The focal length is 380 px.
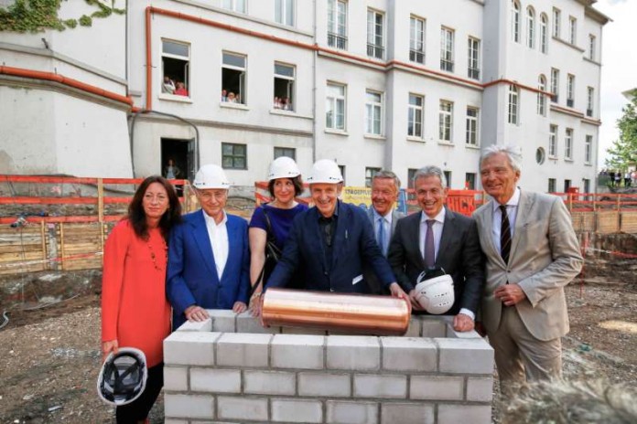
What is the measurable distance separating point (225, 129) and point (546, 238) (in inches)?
553

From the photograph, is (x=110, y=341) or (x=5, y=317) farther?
(x=5, y=317)

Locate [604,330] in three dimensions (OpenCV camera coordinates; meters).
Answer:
(4.94, 2.05, 6.52)

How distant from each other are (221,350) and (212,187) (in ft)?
3.96

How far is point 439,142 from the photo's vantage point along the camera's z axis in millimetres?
20828

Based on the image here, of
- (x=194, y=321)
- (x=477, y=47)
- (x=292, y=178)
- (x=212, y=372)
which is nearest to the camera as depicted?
(x=212, y=372)

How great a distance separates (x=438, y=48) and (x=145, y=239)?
21517 mm

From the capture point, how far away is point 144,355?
7.65 ft

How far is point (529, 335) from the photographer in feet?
7.98

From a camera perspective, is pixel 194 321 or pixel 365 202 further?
pixel 365 202

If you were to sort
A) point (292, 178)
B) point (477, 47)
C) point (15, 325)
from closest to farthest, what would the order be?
point (292, 178) < point (15, 325) < point (477, 47)

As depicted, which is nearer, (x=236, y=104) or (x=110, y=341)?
(x=110, y=341)

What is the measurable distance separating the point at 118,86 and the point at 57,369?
1033cm

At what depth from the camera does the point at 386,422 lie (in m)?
1.73

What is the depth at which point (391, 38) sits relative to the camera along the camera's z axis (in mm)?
19000

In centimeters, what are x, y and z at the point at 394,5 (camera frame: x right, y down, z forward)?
(378, -1026, 1869)

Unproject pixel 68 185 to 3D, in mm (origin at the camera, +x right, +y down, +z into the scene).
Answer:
(-6287, -655, 9484)

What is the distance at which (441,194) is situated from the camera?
255cm

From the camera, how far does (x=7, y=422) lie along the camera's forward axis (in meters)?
3.30

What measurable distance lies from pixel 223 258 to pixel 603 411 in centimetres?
224

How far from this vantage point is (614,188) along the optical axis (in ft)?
95.1

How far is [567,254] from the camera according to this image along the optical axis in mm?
2369

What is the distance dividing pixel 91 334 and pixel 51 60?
790 centimetres
